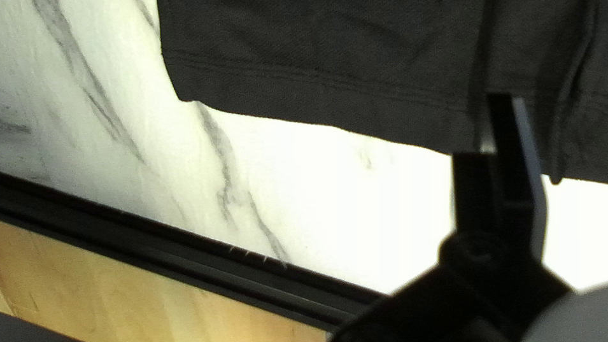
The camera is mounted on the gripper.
Checking the spot at pixel <238, 78> against the spot at pixel <201, 203>, the one with less depth is the spot at pixel <238, 78>.
Checking the spot at pixel <229, 18> against the spot at pixel <319, 230>, the one with less depth is the spot at pixel <229, 18>.
Checking the spot at pixel <348, 165> against the spot at pixel <498, 274>, the one with less depth is the spot at pixel <498, 274>.
